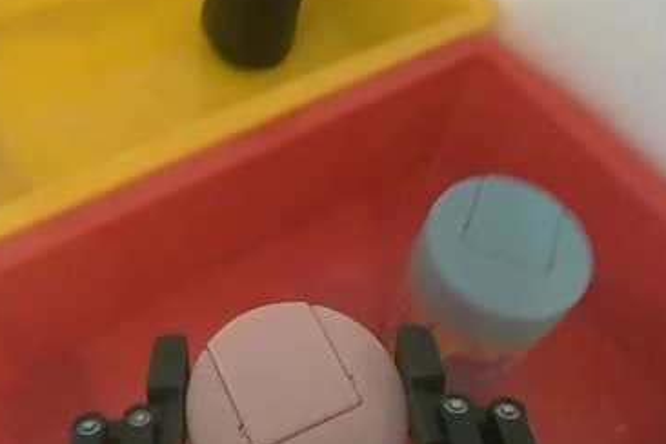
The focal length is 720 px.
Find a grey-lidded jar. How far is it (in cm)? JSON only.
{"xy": [499, 268], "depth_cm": 20.1}
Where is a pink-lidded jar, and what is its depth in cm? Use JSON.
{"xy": [286, 406], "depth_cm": 15.6}
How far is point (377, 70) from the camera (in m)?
0.262
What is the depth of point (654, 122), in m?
0.255
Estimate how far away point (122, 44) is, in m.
0.345
